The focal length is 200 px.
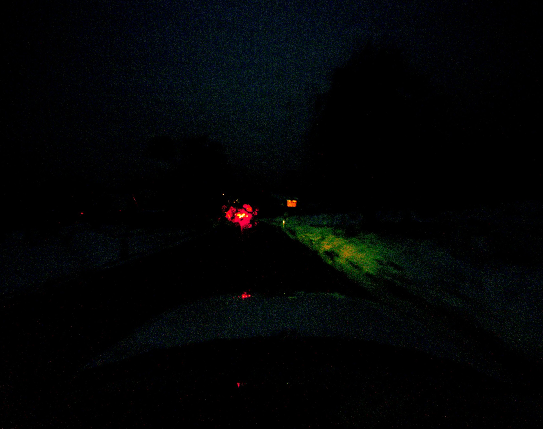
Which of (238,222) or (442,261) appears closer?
(442,261)

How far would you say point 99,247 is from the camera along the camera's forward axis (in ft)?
65.7

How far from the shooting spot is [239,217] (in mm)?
44217

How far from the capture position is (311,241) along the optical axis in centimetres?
966

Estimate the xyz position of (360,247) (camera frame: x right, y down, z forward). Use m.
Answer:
(2.79, 1.09, 6.64)

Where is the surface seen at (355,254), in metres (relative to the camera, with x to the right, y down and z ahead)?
(2.37, 1.20, 6.05)

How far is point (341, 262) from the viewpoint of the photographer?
19.5 feet

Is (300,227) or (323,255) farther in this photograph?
(300,227)

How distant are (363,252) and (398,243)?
3.37 feet

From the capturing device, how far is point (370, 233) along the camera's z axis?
8152 mm

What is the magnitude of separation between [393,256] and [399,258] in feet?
0.70

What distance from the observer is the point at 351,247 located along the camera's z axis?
6960 millimetres

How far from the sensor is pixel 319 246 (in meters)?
8.57

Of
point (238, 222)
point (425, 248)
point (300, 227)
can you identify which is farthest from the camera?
point (238, 222)

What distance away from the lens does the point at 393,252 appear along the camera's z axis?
5334 mm

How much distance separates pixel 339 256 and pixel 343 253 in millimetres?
203

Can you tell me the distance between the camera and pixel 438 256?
4.28 meters

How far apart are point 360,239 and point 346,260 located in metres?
2.06

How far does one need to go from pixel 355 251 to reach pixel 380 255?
3.41 feet

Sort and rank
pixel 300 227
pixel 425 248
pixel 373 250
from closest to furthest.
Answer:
pixel 425 248, pixel 373 250, pixel 300 227

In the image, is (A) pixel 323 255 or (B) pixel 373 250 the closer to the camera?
(B) pixel 373 250

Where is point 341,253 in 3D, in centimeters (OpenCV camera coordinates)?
(214, 128, 658)

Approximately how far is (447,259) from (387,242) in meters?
2.26
